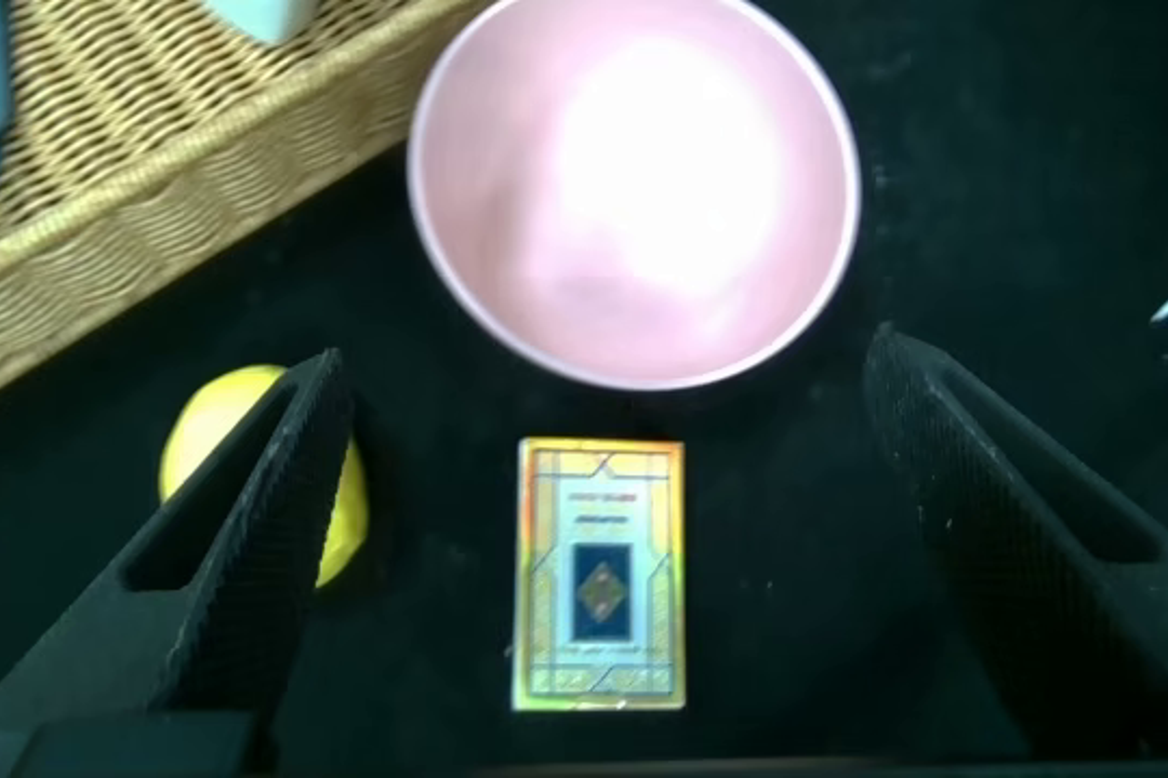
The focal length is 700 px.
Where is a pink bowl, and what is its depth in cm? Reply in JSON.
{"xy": [634, 154], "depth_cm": 29.0}
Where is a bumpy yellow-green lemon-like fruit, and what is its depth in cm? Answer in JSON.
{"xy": [221, 403], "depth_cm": 22.2}
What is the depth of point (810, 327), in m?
0.297
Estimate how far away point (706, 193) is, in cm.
28.5
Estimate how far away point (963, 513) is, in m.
0.092
